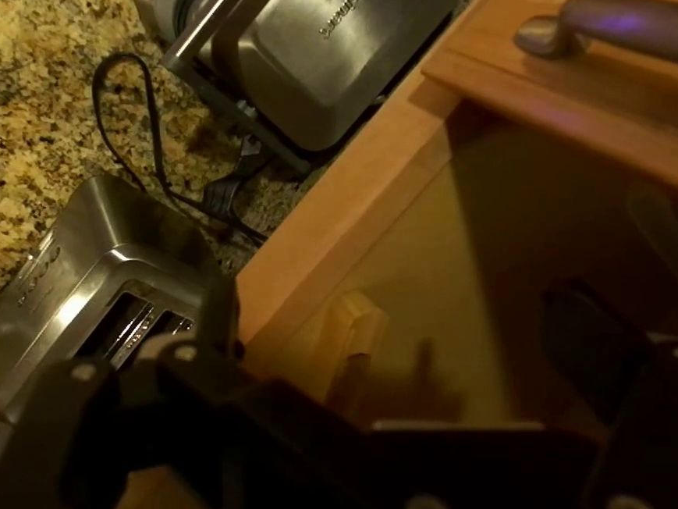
Q: Let me know the depth of the surface at 416,158.
[1] 13 centimetres
[2] 25 centimetres
A: [2]
Q: In this picture, how far from the camera is the surface at 569,293?
[1] 32 centimetres
[2] 15 centimetres
A: [2]
Q: Next: the surface at 179,115 or the surface at 63,404, which is closer to the camera?
[1] the surface at 63,404
[2] the surface at 179,115
A: [1]
Q: Tell me the distance from the camera to the surface at 449,126.
[1] 50 centimetres
[2] 25 centimetres
A: [2]
